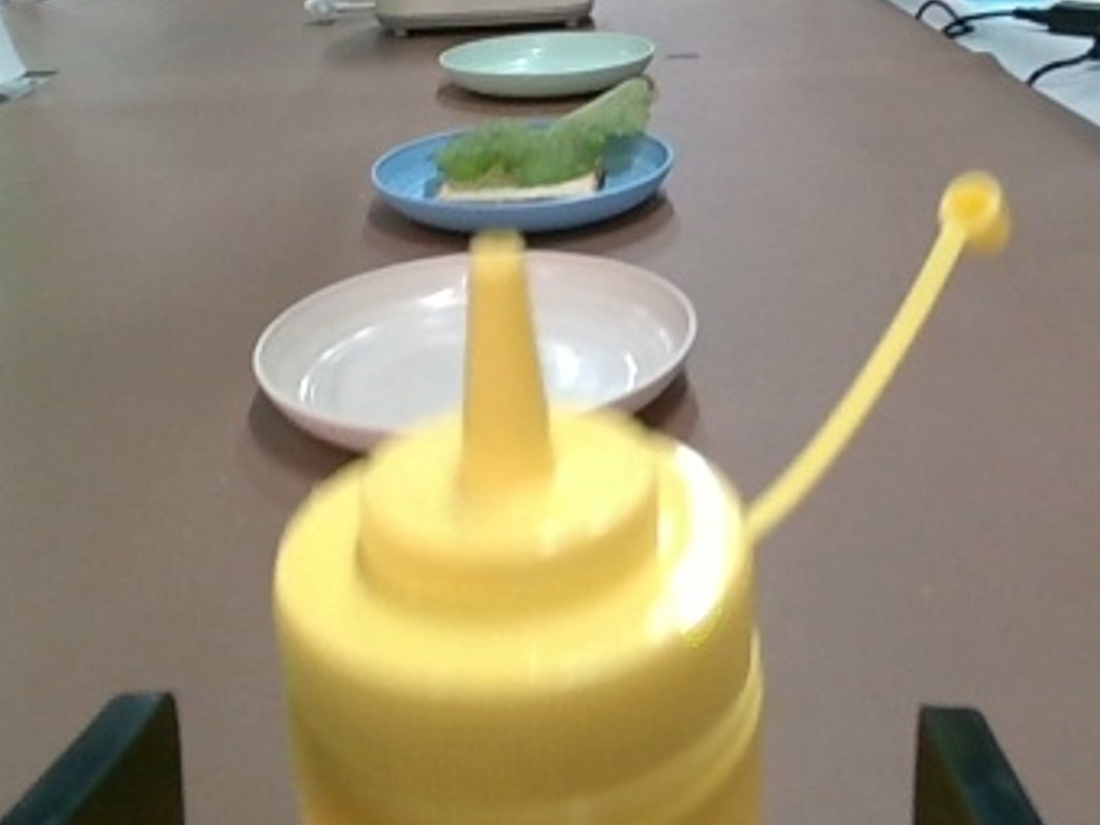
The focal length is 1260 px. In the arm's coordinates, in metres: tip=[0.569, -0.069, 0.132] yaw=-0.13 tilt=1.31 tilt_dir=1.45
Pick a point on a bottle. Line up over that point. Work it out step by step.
Bottle: pixel (522, 710)
Where the gripper would land: (559, 733)
Error right in the picture ≈ -0.002 m
Error up in the picture ≈ -0.012 m
Picture right, in the arm's axes = (cos(yaw), sin(yaw)) = (cos(-0.13), sin(-0.13)) = (0.992, -0.130)
Picture up, in the arm's axes = (-sin(yaw), cos(yaw)) = (0.130, 0.992)
Move = error right × picture right + error up × picture up = -0.002 × (0.992, -0.130) + (-0.012) × (0.130, 0.992) = (-0.004, -0.012) m
Target = tip + move = (0.569, -0.069) + (-0.004, -0.012) = (0.565, -0.081) m
Distance to move = √((-0.004)² + (-0.012)²) = 0.013 m
Lined up before the move (within 0.02 m)? 0.013 < 0.02, so yes
